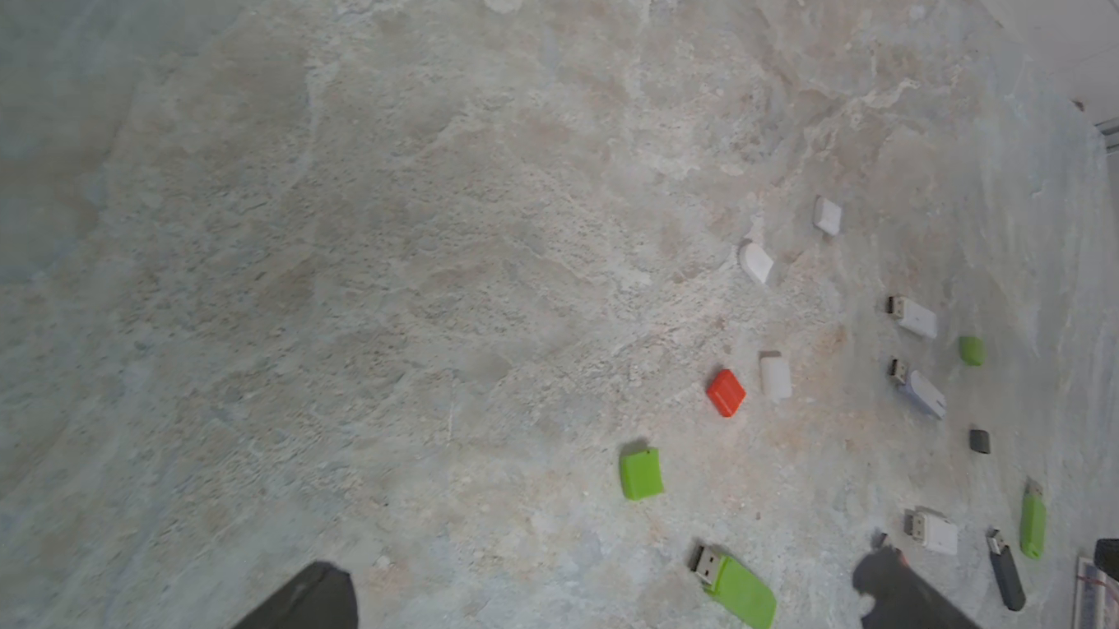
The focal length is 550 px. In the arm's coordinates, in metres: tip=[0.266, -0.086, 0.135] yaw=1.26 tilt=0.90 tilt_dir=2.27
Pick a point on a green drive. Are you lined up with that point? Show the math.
Green drive: pixel (735, 585)
Spot straight below the gripper: (419, 505)
Error right in the image: about 0.145 m
Error up in the image: about -0.043 m
Image right, in the arm's axes = (cos(yaw), sin(yaw)) = (cos(1.26), sin(1.26)) = (0.306, 0.952)
Image up, in the arm's axes = (-sin(yaw), cos(yaw)) = (-0.952, 0.306)
Move = error right * image right + error up * image up = 0.145 * (0.306, 0.952) + (-0.043) * (-0.952, 0.306) = (0.085, 0.125) m
Goal = tip + move = (0.266, -0.086) + (0.085, 0.125) = (0.351, 0.039) m
Distance to move = sqrt(0.085^2 + 0.125^2) = 0.151 m
Lined up (within 0.02 m)? 0.151 >= 0.02, so no
